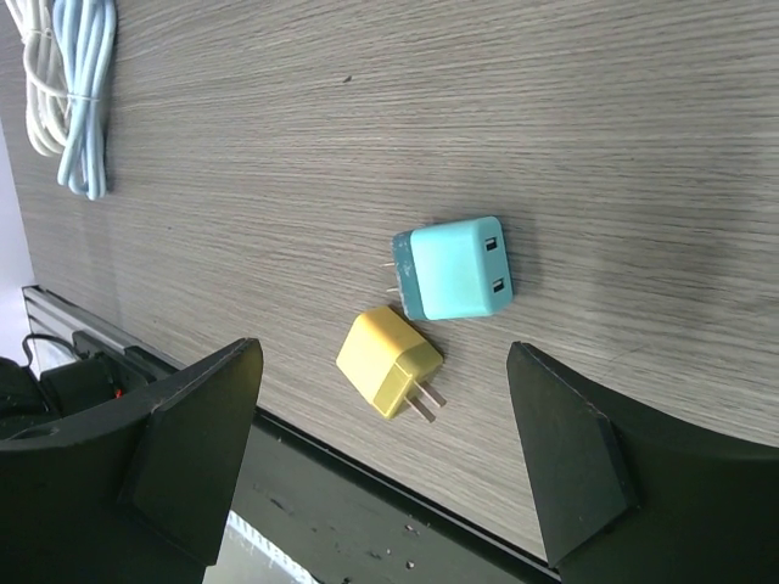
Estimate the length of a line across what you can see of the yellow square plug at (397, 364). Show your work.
Real span ≈ 4.6 cm
Endpoints: (364, 398), (425, 337)
Span in the image = √((425 − 364)² + (398 − 337)²) = 86 px
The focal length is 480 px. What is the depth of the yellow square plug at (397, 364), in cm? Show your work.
Distance from the camera = focal length × real span ÷ span in the image = 480 × 4.6 ÷ 86 = 25.7 cm
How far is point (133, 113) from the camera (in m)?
0.39
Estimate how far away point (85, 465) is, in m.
0.06
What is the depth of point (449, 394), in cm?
24.9
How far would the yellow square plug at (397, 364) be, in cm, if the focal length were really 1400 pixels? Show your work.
Distance from the camera = focal length × real span ÷ span in the image = 1400 × 4.6 ÷ 86 = 74.9 cm
